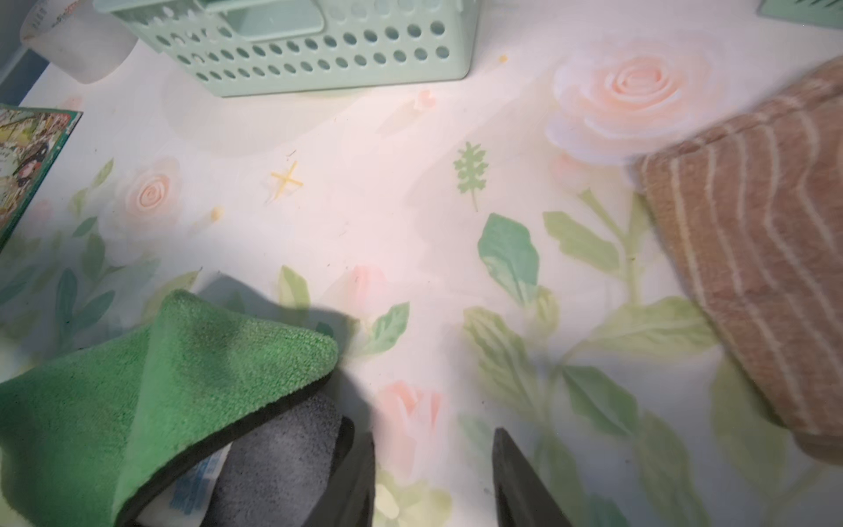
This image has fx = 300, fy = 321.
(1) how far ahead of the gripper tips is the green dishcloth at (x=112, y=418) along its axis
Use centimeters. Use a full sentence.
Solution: The fingertips would come level with the green dishcloth at (x=112, y=418) after a forward move of 5.7 centimeters.
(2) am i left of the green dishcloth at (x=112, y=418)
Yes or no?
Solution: no
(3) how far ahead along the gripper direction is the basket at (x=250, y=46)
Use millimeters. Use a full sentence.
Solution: The forward distance from the fingertips along the gripper's axis to the basket at (x=250, y=46) is 189 millimeters.
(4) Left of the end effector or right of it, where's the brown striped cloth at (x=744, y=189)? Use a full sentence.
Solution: Compared with the jaws, the brown striped cloth at (x=744, y=189) is off to the right.
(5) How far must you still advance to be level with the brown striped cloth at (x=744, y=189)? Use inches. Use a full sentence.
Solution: Depth-wise, along the approach, the brown striped cloth at (x=744, y=189) lies in front of the fingers by 2.9 inches.
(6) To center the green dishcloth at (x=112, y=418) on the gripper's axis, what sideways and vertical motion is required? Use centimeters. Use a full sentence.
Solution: To line the gripper up with the green dishcloth at (x=112, y=418) in its own frame, it should move 18.7 centimeters to the left and 6.4 centimeters down.
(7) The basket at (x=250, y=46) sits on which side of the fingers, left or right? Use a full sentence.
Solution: From the hand's current position, the basket at (x=250, y=46) is to the left.
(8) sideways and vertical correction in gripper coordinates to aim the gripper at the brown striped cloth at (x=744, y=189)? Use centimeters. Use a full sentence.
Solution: Aligning the claw with the brown striped cloth at (x=744, y=189) in gripper coordinates takes 14.3 centimeters to the right and 5.9 centimeters up.
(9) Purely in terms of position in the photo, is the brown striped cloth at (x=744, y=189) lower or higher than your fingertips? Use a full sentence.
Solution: In the photo, the brown striped cloth at (x=744, y=189) appears higher than the fingertips.
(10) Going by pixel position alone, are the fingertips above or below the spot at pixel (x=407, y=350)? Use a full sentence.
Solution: The fingertips appear below the spot at pixel (x=407, y=350) in the photo.
